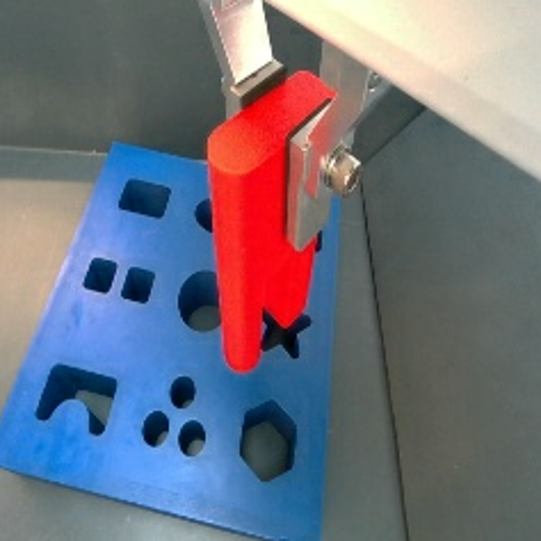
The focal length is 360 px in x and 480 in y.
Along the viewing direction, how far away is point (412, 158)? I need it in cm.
The camera sees point (412, 158) at a depth of 38.0cm.
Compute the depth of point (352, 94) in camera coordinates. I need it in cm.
From the lens, point (352, 94) is about 10.1cm away.
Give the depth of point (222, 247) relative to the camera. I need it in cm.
Point (222, 247) has a depth from the camera of 13.7cm.
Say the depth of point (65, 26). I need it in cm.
From where the picture was taken, point (65, 26) is about 33.4cm away.
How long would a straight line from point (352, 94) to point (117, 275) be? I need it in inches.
The Euclidean distance from point (352, 94) to point (117, 275) measures 9.8in.
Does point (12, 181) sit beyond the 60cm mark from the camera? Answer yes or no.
no
